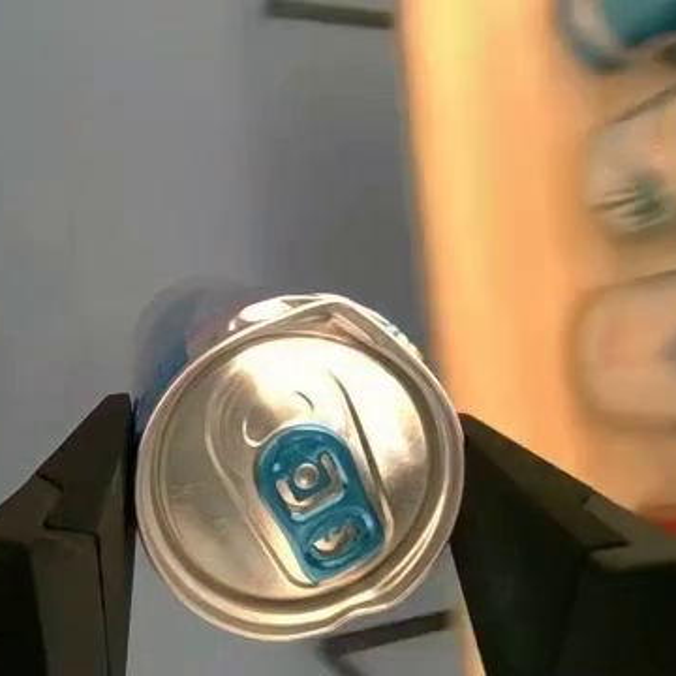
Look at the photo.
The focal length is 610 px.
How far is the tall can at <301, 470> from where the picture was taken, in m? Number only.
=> 0.101
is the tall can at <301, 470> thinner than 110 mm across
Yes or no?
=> Yes
